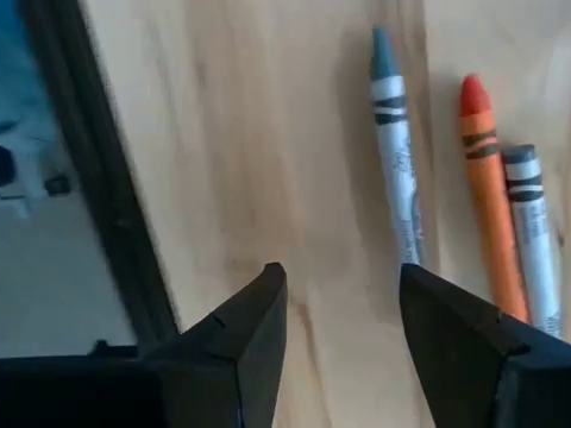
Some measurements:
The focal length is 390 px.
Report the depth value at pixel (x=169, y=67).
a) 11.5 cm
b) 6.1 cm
a
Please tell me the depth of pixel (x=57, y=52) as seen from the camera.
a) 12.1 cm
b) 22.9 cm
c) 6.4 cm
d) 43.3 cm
a
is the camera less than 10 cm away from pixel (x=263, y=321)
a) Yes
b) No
a
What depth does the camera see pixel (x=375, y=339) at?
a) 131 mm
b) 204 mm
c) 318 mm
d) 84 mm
a
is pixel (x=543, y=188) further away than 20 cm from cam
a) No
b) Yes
a
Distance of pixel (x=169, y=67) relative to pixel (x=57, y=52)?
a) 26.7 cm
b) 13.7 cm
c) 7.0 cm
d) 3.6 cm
d
